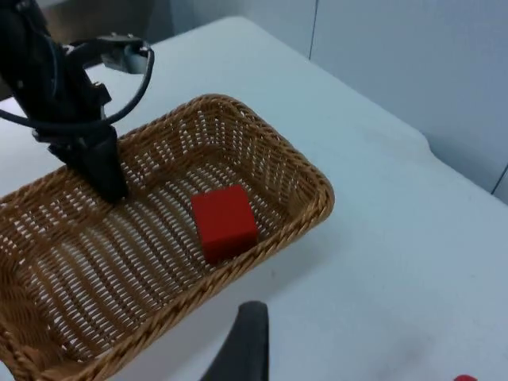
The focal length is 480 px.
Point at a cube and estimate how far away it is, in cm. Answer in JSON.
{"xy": [225, 223], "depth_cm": 51.5}
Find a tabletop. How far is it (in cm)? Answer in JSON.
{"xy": [397, 238], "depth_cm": 65.0}
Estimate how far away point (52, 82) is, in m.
0.403
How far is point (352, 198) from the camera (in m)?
0.696
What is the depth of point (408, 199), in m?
0.702
